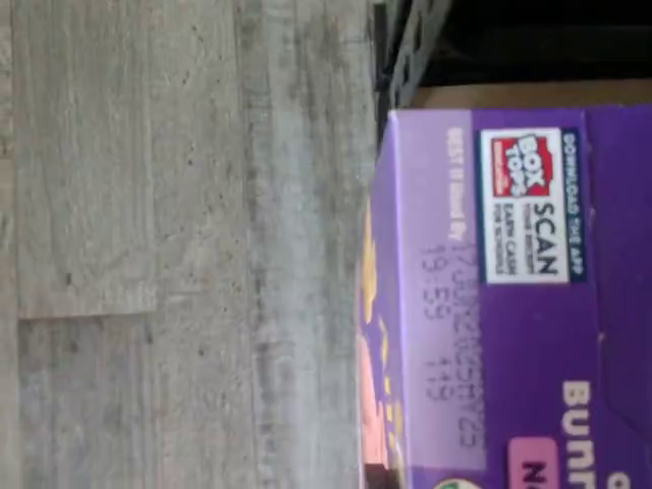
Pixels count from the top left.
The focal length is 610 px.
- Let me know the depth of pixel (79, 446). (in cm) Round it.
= 38
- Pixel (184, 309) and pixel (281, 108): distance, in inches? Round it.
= 6
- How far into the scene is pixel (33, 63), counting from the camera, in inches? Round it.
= 15
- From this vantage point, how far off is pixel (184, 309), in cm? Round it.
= 38
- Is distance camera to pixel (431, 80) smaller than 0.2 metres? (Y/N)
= N.
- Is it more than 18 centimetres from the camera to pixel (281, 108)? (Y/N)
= Y.
